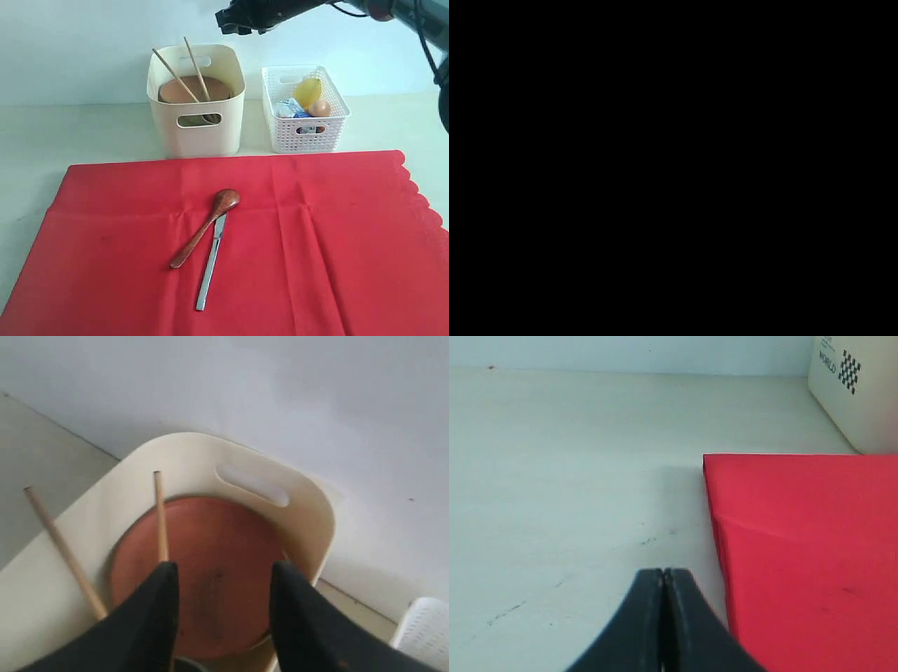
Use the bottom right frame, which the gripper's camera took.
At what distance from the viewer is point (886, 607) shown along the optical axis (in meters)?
0.321

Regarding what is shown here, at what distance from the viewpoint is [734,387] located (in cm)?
61.8

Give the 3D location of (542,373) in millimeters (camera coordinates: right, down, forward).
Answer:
(-184, -185, 634)

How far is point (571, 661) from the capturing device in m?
0.290

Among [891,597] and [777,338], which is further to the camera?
[777,338]

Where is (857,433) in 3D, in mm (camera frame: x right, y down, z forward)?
(193, -74, 487)

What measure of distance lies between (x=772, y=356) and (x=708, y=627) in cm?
60.7

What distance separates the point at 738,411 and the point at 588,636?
354 millimetres

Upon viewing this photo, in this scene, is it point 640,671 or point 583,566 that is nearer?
point 640,671

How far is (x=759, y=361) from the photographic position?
640 millimetres

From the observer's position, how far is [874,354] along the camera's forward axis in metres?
0.437

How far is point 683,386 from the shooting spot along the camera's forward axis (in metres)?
0.615

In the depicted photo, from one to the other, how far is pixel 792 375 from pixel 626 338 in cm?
24.1

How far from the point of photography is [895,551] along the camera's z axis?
0.362 m

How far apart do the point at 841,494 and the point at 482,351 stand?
0.509 meters

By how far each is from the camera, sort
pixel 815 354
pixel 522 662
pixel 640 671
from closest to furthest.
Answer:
pixel 640 671
pixel 522 662
pixel 815 354

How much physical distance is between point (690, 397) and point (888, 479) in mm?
265

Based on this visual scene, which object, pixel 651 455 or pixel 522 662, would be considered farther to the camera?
pixel 651 455

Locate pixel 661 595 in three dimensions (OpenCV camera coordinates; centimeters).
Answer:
(-0.3, 2.0, 10.1)

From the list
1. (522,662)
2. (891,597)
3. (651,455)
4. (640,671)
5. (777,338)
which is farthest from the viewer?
(777,338)

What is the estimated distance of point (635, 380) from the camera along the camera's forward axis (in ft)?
2.044

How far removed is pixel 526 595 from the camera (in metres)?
0.327

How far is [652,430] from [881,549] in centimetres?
27.0
